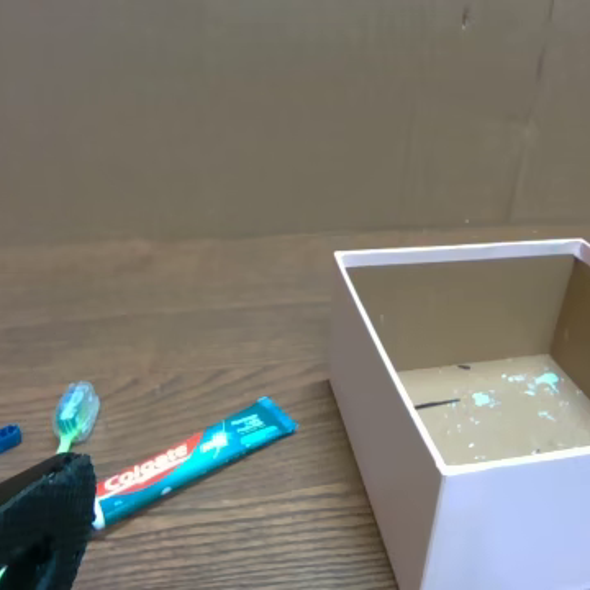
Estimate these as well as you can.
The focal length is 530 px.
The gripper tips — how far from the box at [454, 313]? 307mm
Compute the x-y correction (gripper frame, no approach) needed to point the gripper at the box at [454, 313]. 80mm right and 111mm down
